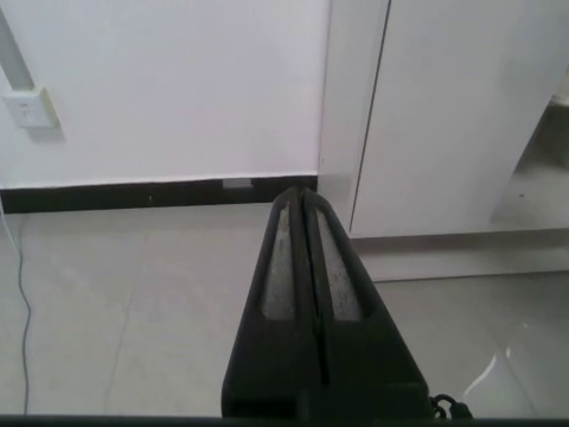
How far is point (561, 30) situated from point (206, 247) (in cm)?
62.0

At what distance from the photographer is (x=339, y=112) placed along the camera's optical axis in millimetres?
589

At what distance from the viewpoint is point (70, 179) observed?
76.1 cm

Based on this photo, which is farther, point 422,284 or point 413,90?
point 422,284

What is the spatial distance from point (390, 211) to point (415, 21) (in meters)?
0.271

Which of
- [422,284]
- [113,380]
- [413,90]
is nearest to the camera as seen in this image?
[413,90]

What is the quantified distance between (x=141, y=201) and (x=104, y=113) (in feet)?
0.649

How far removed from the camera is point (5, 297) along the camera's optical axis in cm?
66.0

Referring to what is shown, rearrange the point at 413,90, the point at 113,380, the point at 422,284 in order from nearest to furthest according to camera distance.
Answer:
the point at 413,90 < the point at 113,380 < the point at 422,284

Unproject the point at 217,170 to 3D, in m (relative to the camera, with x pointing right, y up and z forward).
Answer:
(-0.140, 0.089, 0.789)

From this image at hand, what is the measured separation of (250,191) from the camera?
82.8 centimetres

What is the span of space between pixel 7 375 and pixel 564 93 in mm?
901

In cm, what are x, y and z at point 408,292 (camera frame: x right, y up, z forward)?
(22.3, -14.3, 70.9)

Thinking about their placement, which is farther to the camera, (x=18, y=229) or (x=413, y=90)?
(x=18, y=229)

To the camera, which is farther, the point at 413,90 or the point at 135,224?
the point at 135,224

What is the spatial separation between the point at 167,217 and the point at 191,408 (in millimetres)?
396

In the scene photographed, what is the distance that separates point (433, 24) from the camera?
40.7 cm

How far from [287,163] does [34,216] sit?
0.548 meters

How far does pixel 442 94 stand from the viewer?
1.522 ft

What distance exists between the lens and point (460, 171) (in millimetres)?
550

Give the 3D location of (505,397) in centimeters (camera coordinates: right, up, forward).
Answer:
(33.0, -27.6, 58.2)

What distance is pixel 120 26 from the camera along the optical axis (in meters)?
0.597

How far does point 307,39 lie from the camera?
64.4 centimetres
